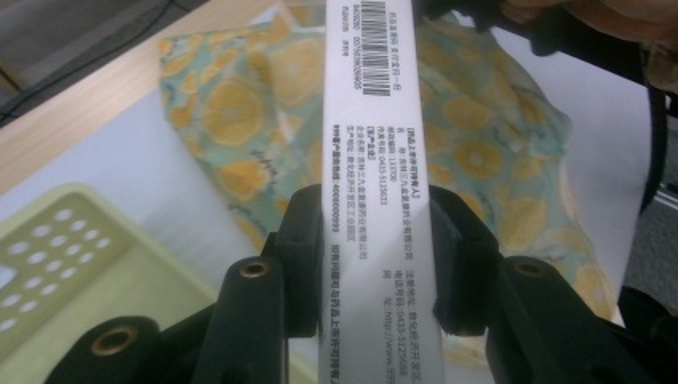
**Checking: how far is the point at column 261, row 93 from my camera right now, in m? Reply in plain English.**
0.280 m.

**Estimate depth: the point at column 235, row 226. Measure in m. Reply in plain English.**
Close to 0.307 m.

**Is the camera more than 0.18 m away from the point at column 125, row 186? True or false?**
True.

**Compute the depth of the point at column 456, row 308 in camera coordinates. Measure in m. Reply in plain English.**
Close to 0.070 m.

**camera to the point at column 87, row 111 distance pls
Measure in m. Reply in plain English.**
Maybe 0.389 m.

